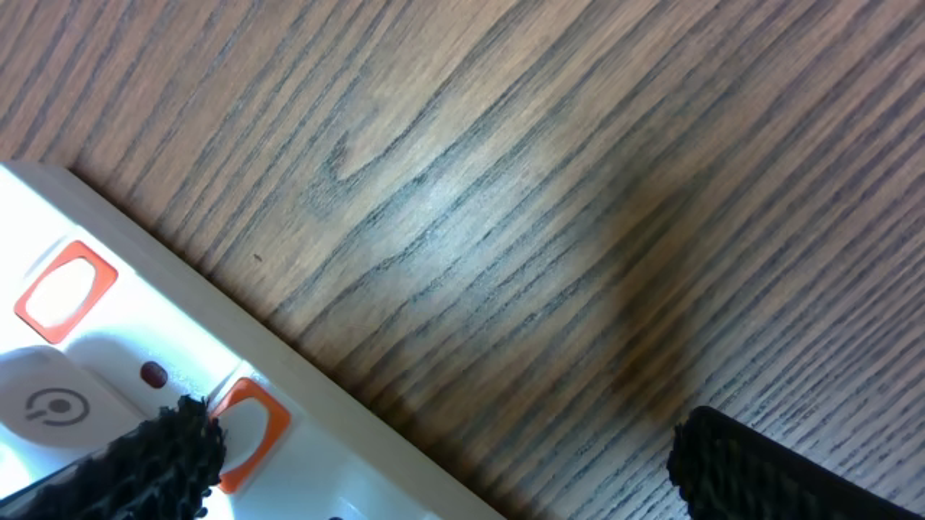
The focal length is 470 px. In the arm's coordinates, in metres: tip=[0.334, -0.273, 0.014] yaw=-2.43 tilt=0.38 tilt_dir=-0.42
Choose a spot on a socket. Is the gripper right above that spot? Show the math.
Socket: pixel (130, 325)
Going straight down, the gripper lands at: (473, 390)
Offset right in the image ≈ -0.078 m
Offset up in the image ≈ 0.017 m
Image right, in the arm's axes = (cos(yaw), sin(yaw)) = (cos(-2.43), sin(-2.43)) = (-0.757, -0.653)
Image up, in the arm's axes = (-sin(yaw), cos(yaw)) = (0.653, -0.757)
Move = offset right · image right + offset up · image up = -0.078 · (-0.757, -0.653) + 0.017 · (0.653, -0.757) = (0.070, 0.038) m
Target = tip + move = (0.334, -0.273) + (0.070, 0.038) = (0.404, -0.235) m
Length of the move = √(0.070² + 0.038²) = 0.080 m
Lined up (within 0.02 m)? 0.080 ≥ 0.02, so no
